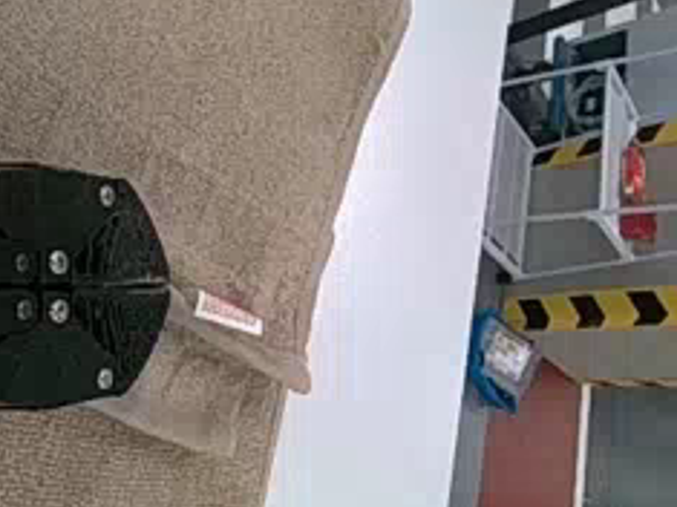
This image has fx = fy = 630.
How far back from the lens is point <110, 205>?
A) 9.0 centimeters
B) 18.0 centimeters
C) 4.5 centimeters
B
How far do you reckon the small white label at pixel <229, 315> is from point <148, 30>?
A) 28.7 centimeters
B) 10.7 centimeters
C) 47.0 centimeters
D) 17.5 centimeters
B
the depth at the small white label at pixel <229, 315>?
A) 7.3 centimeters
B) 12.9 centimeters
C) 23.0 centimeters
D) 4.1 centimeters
C
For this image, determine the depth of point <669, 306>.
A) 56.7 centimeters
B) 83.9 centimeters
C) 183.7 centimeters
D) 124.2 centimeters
C
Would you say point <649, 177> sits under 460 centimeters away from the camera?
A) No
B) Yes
B
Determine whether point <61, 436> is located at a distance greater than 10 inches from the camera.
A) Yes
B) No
B
